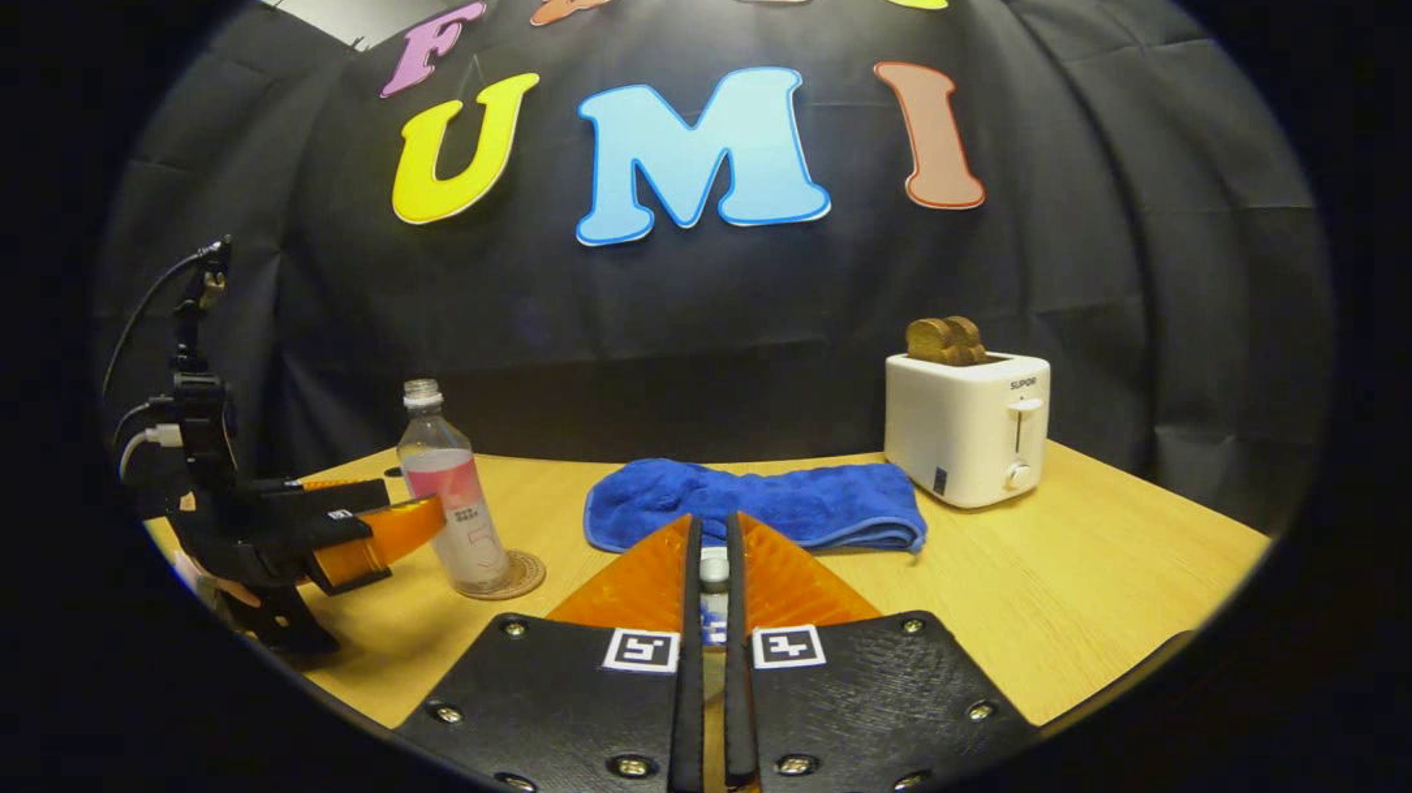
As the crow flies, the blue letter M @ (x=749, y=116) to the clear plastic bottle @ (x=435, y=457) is 653 millimeters.
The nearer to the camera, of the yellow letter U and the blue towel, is the blue towel.
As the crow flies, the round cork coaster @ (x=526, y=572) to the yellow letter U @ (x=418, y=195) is 706 millimeters.
